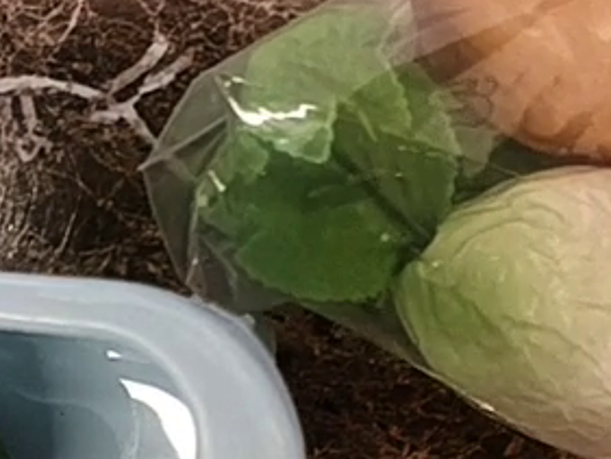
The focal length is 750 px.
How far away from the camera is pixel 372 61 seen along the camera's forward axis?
108 millimetres

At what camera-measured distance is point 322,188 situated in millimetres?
113

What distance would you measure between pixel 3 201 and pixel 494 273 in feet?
0.488

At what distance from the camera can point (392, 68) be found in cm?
10.8

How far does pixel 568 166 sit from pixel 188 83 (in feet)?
0.407

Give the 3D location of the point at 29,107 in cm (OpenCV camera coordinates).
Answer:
(-8.1, -3.6, 20.7)

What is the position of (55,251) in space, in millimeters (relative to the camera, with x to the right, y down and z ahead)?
(-70, 6, 200)

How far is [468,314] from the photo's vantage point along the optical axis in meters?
0.112

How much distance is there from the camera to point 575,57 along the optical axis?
101 millimetres

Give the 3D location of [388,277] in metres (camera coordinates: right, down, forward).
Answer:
(0.013, 0.007, 0.117)

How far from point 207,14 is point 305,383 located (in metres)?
0.108

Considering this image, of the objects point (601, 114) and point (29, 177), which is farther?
point (29, 177)

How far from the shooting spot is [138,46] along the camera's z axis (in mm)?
209

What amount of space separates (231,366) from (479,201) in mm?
56

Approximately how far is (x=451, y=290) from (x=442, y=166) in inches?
0.74

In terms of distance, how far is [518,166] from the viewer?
111 millimetres

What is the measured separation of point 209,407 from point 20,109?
0.163 metres

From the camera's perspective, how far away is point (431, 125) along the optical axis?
0.359ft

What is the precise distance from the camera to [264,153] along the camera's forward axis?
11.2 cm
